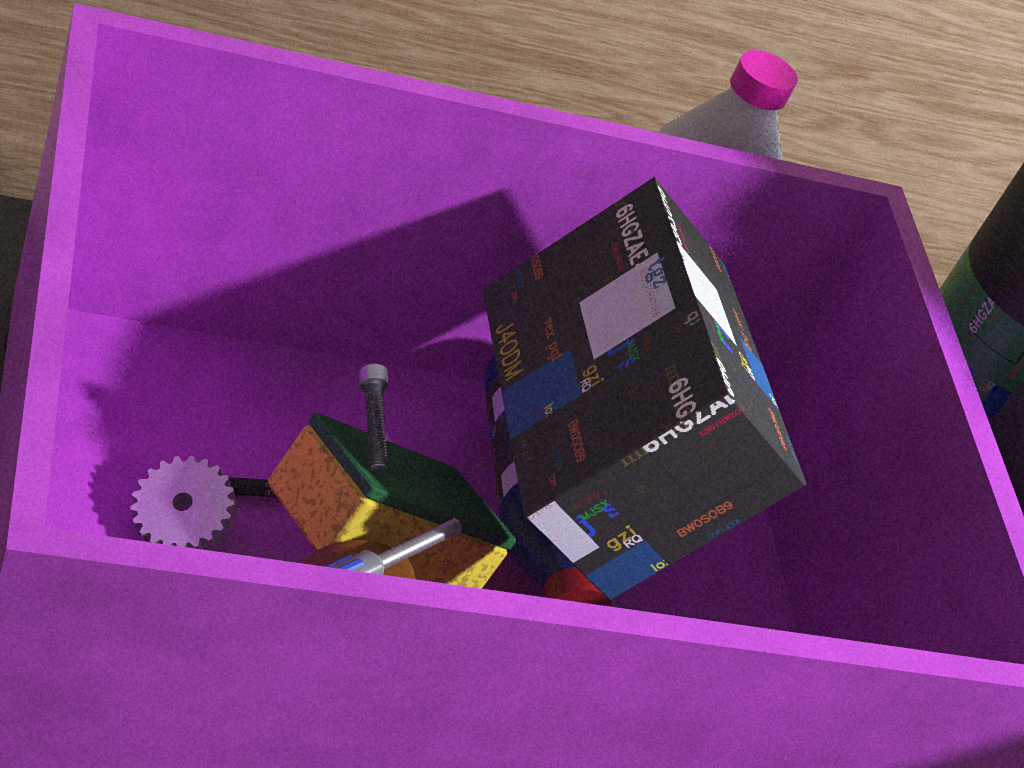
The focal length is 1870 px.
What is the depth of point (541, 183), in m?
0.876
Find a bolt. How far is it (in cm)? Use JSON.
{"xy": [374, 391], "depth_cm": 79.6}
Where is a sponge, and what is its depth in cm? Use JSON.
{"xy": [387, 502], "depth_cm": 77.5}
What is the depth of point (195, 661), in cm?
63.7
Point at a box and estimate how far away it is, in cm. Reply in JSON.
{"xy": [635, 393], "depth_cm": 74.6}
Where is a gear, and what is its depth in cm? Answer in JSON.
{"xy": [179, 493], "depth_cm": 81.8}
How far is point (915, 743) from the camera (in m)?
0.716
